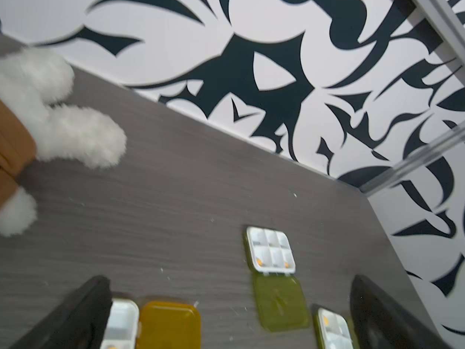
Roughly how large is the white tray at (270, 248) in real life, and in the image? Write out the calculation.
Actual size ≈ 6.9 cm
Opposite edges: (271, 229), (271, 272)
Size in the image = 272 - 229 = 43 px
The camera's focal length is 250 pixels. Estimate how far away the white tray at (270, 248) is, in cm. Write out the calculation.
Depth = focal length · actual size / size in the image = 250 · 6.9 / 43 = 40.1 cm
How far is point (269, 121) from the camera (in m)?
0.636
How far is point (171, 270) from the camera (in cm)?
31.6
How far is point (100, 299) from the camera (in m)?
0.091
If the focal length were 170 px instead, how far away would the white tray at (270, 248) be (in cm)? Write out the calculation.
Depth = focal length · actual size / size in the image = 170 · 6.9 / 43 = 27.3 cm
